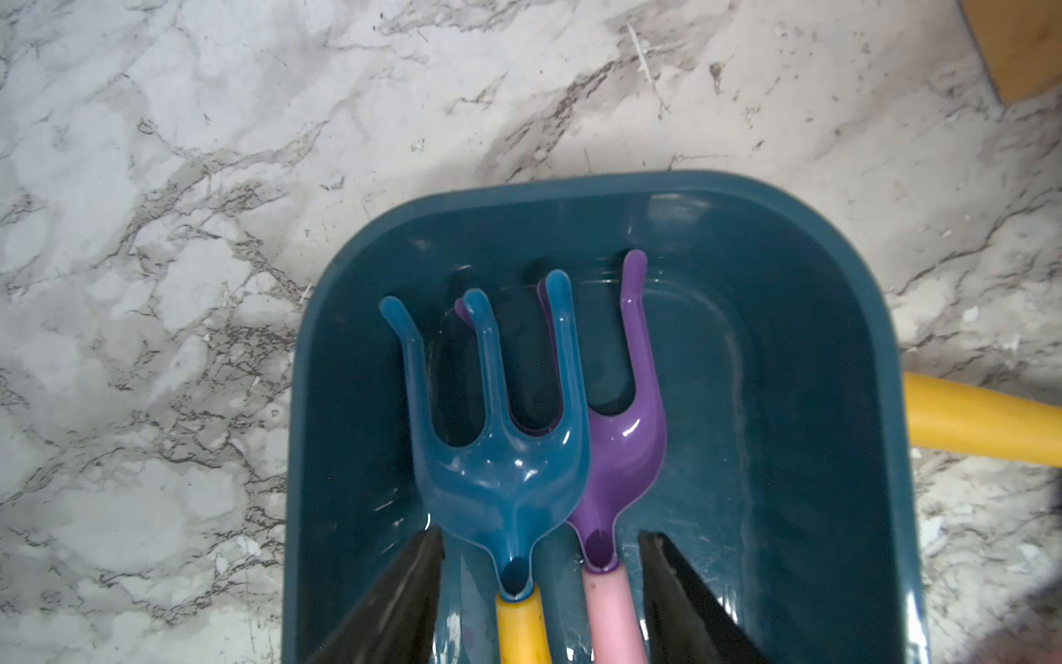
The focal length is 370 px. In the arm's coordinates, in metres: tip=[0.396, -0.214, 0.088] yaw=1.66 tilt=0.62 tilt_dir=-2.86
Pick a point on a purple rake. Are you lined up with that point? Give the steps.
Purple rake: at (630, 442)
Where the gripper would land if lowered vertically: (548, 514)
Offset right in the image ~ 0.029 m
Offset up in the image ~ 0.020 m
Image right, in the arm's axes = (cos(yaw), sin(yaw)) = (cos(1.66), sin(1.66)) = (-0.089, 0.996)
Image up, in the arm's axes = (-sin(yaw), cos(yaw)) = (-0.996, -0.089)
Move = offset right * image right + offset up * image up = 0.029 * (-0.089, 0.996) + 0.020 * (-0.996, -0.089) = (-0.023, 0.027) m
Target = tip + move = (0.396, -0.214) + (-0.023, 0.027) = (0.373, -0.187) m
Length of the move = sqrt((-0.023)**2 + 0.027**2) = 0.035 m
Lined up (within 0.02 m)? 0.035 >= 0.02, so no
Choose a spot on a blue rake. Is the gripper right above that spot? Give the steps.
Blue rake: at (506, 459)
Where the gripper would land if lowered vertically: (548, 514)
Offset right in the image ~ -0.014 m
Offset up in the image ~ 0.017 m
Image right, in the arm's axes = (cos(yaw), sin(yaw)) = (cos(1.66), sin(1.66)) = (-0.089, 0.996)
Image up, in the arm's axes = (-sin(yaw), cos(yaw)) = (-0.996, -0.089)
Move = offset right * image right + offset up * image up = -0.014 * (-0.089, 0.996) + 0.017 * (-0.996, -0.089) = (-0.016, -0.015) m
Target = tip + move = (0.396, -0.214) + (-0.016, -0.015) = (0.380, -0.229) m
Length of the move = sqrt((-0.016)**2 + (-0.015)**2) = 0.022 m
Lined up (within 0.02 m)? 0.022 >= 0.02, so no
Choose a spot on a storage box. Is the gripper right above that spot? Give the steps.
Storage box: at (803, 322)
Where the gripper would land if lowered vertically: (548, 514)
Offset right in the image ~ 0.078 m
Offset up in the image ~ 0.056 m
Image right, in the arm's axes = (cos(yaw), sin(yaw)) = (cos(1.66), sin(1.66)) = (-0.089, 0.996)
Image up, in the arm's axes = (-sin(yaw), cos(yaw)) = (-0.996, -0.089)
Move = offset right * image right + offset up * image up = 0.078 * (-0.089, 0.996) + 0.056 * (-0.996, -0.089) = (-0.063, 0.073) m
Target = tip + move = (0.396, -0.214) + (-0.063, 0.073) = (0.333, -0.141) m
Length of the move = sqrt((-0.063)**2 + 0.073**2) = 0.096 m
Lined up (within 0.02 m)? 0.096 >= 0.02, so no
